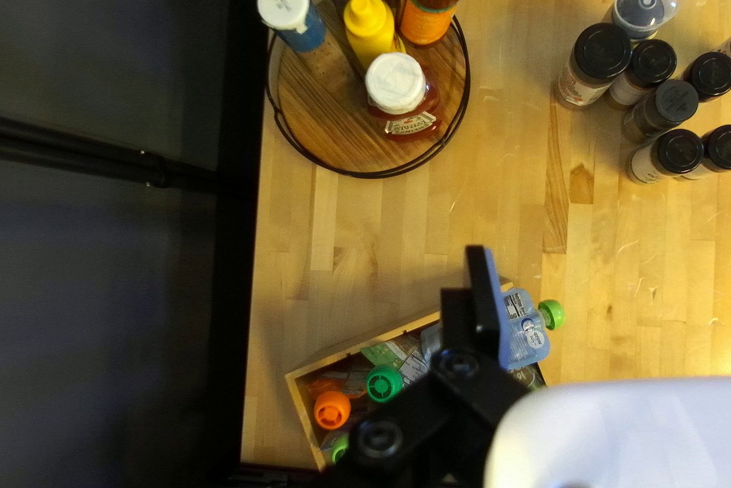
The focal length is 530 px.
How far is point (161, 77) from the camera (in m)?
0.726
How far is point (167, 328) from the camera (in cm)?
74.3
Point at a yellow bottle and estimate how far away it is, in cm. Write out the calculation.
Position in the image: (368, 14)
Opposite edges: (347, 37), (393, 17)
Size in the image = sqrt((393 - 347)^2 + (37 - 17)^2) = 50 px
True size ≈ 4.8 cm
Distance from the camera = focal length * true size / size in the image = 530 * 4.8 / 50 = 50.9 cm
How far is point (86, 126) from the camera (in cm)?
60.0
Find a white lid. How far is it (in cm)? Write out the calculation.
Position in the image: (395, 73)
Opposite edges: (390, 52), (400, 113)
Size in the image = sqrt((400 - 390)^2 + (113 - 52)^2) = 62 px
True size ≈ 5.5 cm
Distance from the camera = focal length * true size / size in the image = 530 * 5.5 / 62 = 47.0 cm
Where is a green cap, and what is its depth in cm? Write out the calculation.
Position in the image: (385, 381)
Opposite edges: (370, 396), (396, 369)
Size in the image = sqrt((396 - 370)^2 + (396 - 369)^2) = 37 px
True size ≈ 3.3 cm
Distance from the camera = focal length * true size / size in the image = 530 * 3.3 / 37 = 47.3 cm
